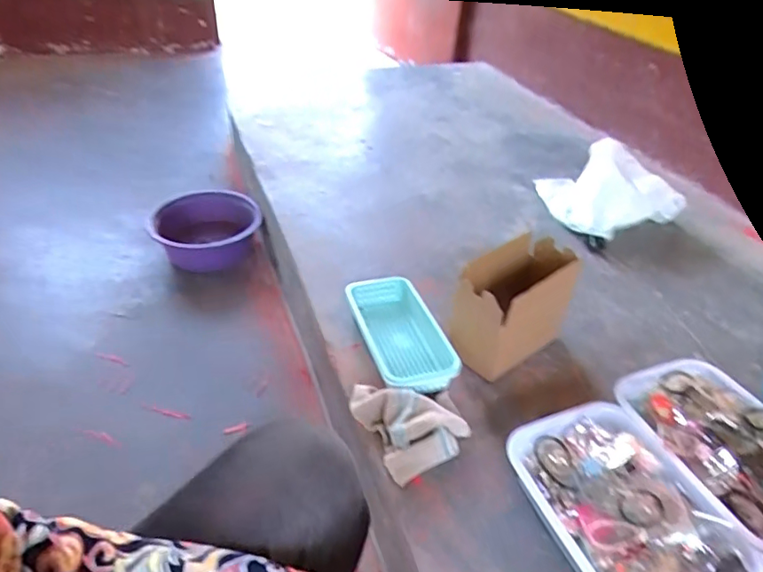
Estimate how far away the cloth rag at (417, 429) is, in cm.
79.5
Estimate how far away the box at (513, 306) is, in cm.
88.4
